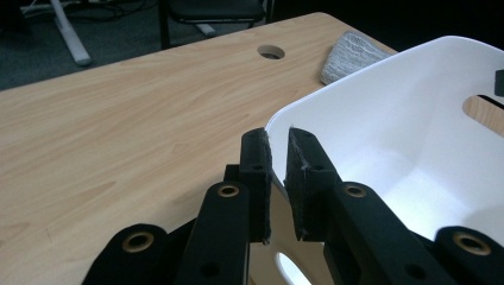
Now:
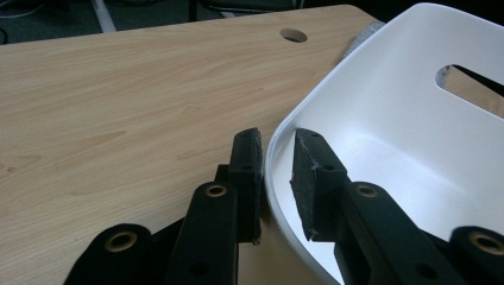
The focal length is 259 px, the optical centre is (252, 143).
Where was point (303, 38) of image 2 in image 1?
[281, 54]
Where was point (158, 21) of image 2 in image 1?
[128, 36]
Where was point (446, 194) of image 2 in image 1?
[435, 205]
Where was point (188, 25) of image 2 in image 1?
[164, 53]
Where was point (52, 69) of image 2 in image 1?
[28, 120]
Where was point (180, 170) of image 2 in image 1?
[177, 216]
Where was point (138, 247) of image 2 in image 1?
on the gripper
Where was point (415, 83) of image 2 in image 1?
[396, 104]
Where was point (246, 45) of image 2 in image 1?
[226, 69]
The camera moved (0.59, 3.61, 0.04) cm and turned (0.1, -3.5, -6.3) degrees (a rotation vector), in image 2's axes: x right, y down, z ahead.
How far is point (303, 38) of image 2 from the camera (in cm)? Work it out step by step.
In image 1: (281, 54)
Lens distortion: small
With the camera's turn undone = (281, 54) rotated by (-0.1, 3.5, 6.3) degrees = (307, 58)
Shift in y = 58 − 38 = 20 px
Pixels from centre = 58 − 143 = -85 px
Depth = (focal length × move down − pixels from centre × move ahead) / shift = (259 × 3.61 − (-85) × 0.04) / 20 = (934.99 − (-3.4)) / 20 = 938.39 / 20 = 46.9 cm
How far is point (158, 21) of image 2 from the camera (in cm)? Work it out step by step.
In image 1: (128, 36)
Lens distortion: small
With the camera's turn undone = (128, 36) rotated by (-0.1, 3.5, 6.3) degrees = (159, 27)
Shift in y = 27 − 21 = 6 px, too small to triangulate
Depth by eye ≈ 156.9 cm
